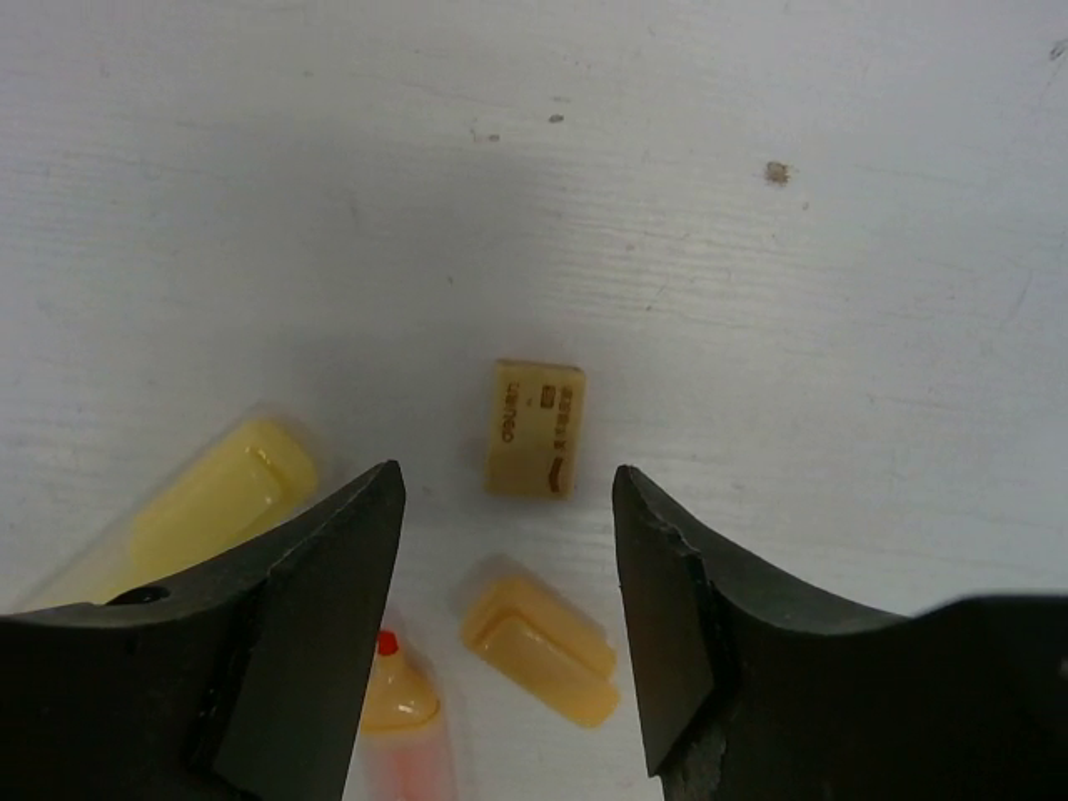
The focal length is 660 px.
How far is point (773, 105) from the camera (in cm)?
15.4
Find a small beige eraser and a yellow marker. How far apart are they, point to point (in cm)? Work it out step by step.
Small beige eraser: pixel (536, 424), depth ≈ 15.7 cm
Yellow marker: pixel (521, 629), depth ≈ 16.7 cm
Offset across the image ≈ 5.3 cm
Depth offset = 16.7 - 15.7 = 1.0 cm
Distance = √(offset across the image² + depth offset²) = √(5.3² + 1.0²) = 5.4 cm
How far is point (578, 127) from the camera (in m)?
0.152
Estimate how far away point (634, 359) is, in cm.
16.7
